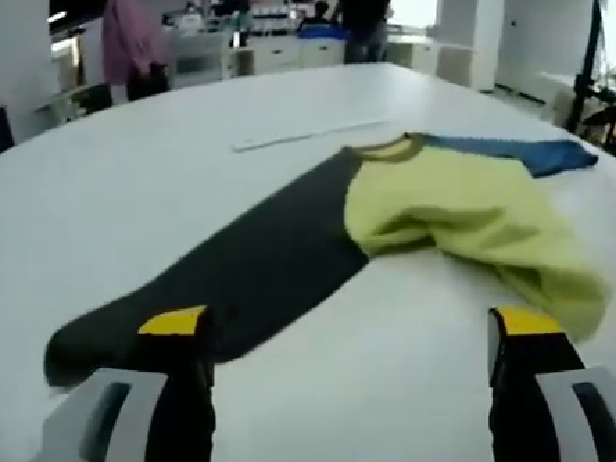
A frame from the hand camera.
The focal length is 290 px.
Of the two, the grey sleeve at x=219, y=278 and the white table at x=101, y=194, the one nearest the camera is the grey sleeve.
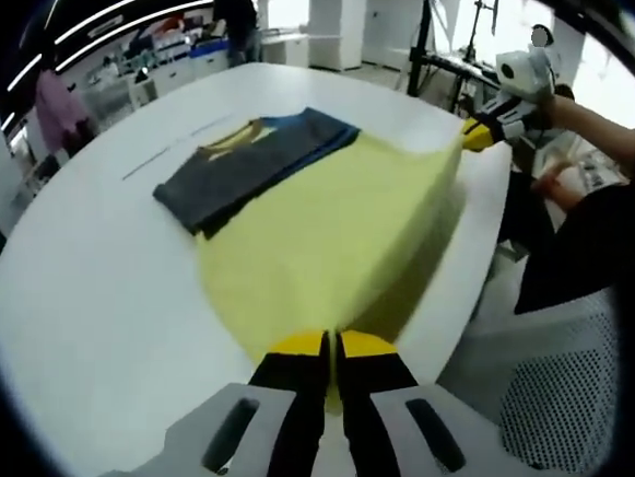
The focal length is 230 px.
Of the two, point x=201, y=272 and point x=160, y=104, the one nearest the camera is point x=201, y=272.
